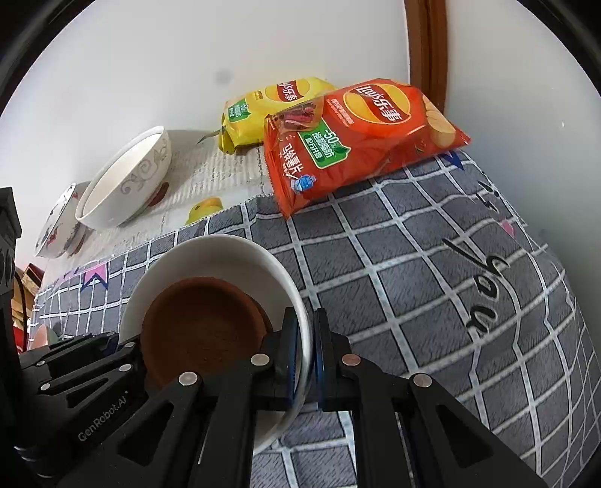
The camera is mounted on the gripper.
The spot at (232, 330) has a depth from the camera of 4.5 in.
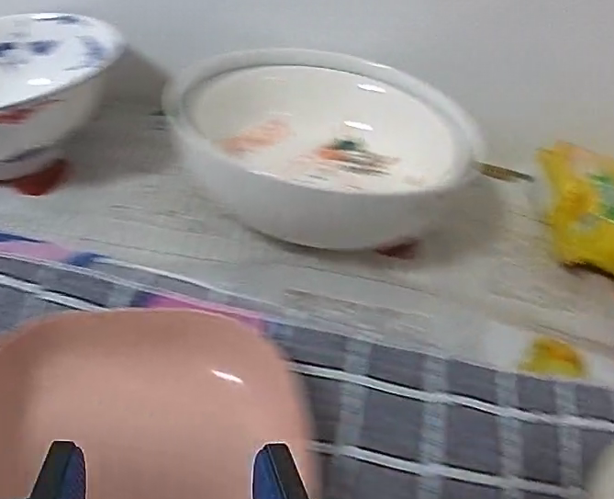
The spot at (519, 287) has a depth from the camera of 14.0 in.
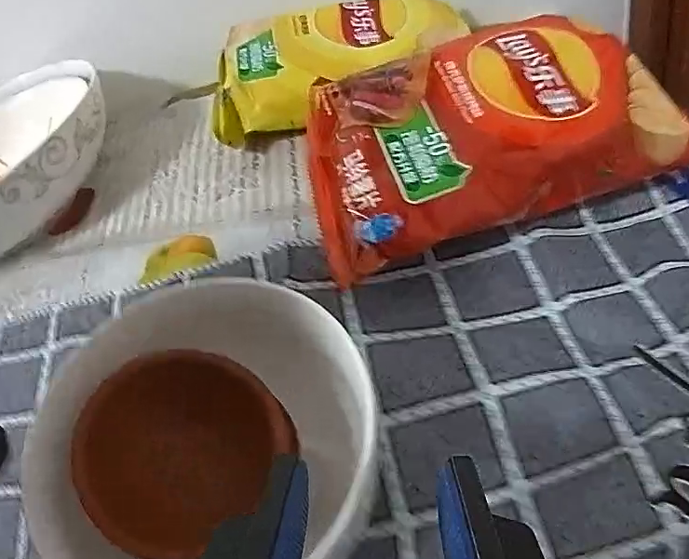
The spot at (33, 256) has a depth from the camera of 13.3 in.
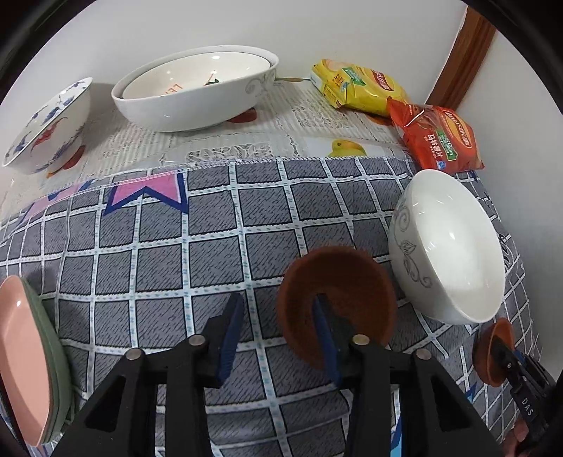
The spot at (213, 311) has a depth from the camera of 5.1 in.
